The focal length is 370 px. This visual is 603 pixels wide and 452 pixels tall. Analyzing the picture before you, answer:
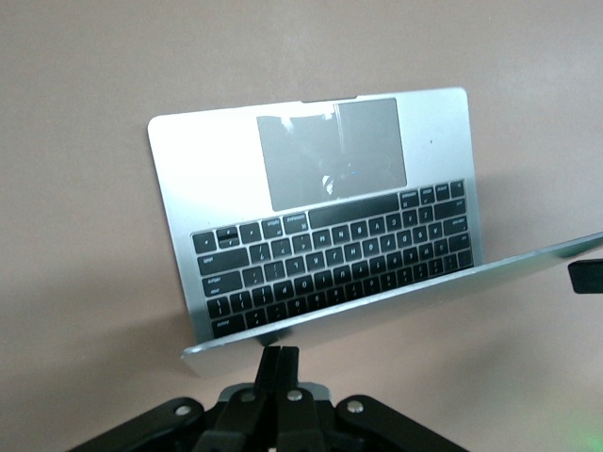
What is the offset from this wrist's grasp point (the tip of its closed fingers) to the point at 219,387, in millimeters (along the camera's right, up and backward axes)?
(-63, -74, -149)

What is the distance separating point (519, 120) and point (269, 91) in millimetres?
282

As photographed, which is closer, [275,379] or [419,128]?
[275,379]

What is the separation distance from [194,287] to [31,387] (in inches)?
5.32

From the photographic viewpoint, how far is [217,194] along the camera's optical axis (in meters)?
0.29

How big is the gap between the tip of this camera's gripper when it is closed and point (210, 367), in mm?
99

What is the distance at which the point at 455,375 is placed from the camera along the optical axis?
0.40 meters

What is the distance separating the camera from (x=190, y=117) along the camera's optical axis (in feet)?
0.93

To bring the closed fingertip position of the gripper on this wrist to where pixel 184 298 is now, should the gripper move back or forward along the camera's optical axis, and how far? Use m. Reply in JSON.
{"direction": "forward", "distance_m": 0.134}

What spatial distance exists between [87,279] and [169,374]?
0.10 m

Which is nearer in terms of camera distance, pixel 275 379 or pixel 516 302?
pixel 275 379

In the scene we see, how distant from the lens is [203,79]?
289 millimetres

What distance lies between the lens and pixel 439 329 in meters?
0.39

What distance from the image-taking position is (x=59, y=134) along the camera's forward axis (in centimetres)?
26.0

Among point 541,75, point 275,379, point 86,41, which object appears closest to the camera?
point 275,379

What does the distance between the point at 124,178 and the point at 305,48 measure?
185mm

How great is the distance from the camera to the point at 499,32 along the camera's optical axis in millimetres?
380

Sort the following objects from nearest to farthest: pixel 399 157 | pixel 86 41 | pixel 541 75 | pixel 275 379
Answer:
pixel 275 379 → pixel 86 41 → pixel 399 157 → pixel 541 75

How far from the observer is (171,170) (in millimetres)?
282

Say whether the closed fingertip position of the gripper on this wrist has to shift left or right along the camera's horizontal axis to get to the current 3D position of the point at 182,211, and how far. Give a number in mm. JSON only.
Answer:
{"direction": "left", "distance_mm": 86}

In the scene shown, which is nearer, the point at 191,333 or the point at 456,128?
the point at 191,333

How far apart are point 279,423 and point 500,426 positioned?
44.6 centimetres

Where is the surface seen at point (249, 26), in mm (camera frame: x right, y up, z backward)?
(-45, 166, -297)

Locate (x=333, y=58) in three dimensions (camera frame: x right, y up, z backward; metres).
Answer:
(0.025, 0.152, -0.322)

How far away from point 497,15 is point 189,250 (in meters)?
0.39

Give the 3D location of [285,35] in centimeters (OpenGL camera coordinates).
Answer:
(-1.6, 16.5, -30.7)

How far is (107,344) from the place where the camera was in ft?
0.92
